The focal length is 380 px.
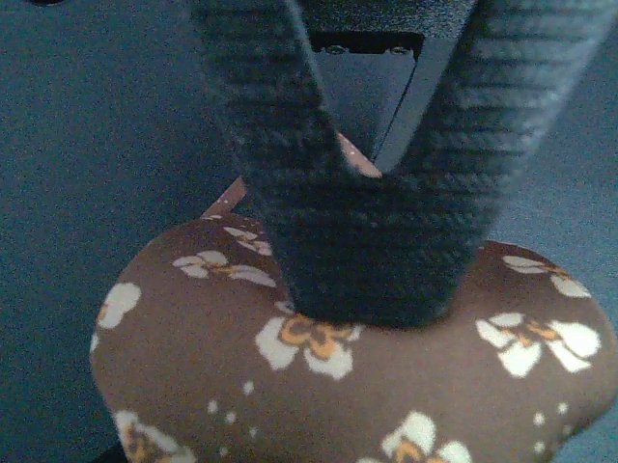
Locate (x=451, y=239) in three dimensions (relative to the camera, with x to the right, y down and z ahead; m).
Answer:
(0.013, 0.000, 0.036)

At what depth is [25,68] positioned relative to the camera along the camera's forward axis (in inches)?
5.61

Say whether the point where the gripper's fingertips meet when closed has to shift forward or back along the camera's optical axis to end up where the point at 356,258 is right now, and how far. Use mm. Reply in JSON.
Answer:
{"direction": "back", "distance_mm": 58}

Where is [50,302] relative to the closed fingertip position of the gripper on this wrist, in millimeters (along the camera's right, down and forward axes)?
(-74, -14, 10)

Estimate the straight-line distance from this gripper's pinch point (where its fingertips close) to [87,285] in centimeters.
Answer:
6.9

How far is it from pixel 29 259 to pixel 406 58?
0.154m

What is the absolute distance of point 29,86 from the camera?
0.139m

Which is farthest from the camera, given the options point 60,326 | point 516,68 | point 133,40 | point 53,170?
point 133,40

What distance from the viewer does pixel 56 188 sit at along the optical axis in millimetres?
121

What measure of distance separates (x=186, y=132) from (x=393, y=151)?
0.238ft

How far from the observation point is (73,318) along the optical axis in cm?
10.5

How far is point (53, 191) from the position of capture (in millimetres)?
121

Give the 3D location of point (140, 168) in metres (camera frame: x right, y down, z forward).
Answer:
(-0.057, -0.022, 0.126)

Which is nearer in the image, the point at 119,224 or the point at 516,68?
the point at 516,68

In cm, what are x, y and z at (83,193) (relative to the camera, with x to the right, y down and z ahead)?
(-7.3, -1.3, 12.1)

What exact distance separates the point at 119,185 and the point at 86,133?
26 millimetres

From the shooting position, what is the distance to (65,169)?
0.125m

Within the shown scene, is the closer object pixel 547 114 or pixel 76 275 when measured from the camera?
pixel 547 114

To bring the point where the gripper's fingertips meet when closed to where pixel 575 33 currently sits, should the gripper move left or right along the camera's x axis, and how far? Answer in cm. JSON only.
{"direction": "right", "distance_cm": 2.1}

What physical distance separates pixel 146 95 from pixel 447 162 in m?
0.137

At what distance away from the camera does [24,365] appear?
0.324 ft

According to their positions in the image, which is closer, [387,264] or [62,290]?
[387,264]

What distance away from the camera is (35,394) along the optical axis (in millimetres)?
96

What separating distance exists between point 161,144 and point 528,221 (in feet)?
0.419

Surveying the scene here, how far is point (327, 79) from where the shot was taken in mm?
148

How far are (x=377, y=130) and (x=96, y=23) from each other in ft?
0.409

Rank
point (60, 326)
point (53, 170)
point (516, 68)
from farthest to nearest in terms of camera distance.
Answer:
point (53, 170) > point (60, 326) > point (516, 68)
